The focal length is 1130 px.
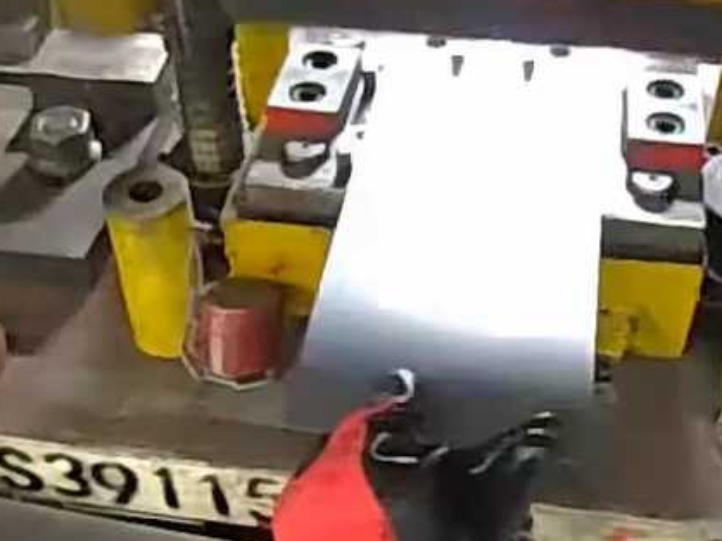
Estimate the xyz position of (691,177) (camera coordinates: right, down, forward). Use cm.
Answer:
(16.0, -4.5, 54.2)

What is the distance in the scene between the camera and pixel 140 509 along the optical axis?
0.57m

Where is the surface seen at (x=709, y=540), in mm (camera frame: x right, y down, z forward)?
(157, 122, 507)

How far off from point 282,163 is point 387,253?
8.2cm

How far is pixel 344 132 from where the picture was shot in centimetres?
57.5

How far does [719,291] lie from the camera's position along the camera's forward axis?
57.0 cm

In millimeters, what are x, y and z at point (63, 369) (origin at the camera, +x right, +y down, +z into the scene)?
(-152, 50, 589)

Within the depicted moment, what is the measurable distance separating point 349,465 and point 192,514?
0.20m

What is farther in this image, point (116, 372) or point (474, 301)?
point (116, 372)

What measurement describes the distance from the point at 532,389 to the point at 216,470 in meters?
0.17

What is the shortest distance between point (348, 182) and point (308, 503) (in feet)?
0.66

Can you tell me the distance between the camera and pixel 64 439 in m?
0.55

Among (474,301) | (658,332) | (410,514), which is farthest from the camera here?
(658,332)

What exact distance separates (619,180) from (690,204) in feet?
0.12

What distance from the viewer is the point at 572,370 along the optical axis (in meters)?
0.46

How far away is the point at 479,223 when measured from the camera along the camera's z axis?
53.1 centimetres

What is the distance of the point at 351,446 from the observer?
396mm

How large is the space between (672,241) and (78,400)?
30.1 cm

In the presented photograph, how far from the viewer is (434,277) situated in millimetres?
504

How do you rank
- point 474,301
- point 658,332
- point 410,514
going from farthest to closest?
point 658,332, point 474,301, point 410,514

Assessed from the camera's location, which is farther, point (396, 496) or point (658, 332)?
point (658, 332)

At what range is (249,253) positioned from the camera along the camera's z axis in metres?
0.58
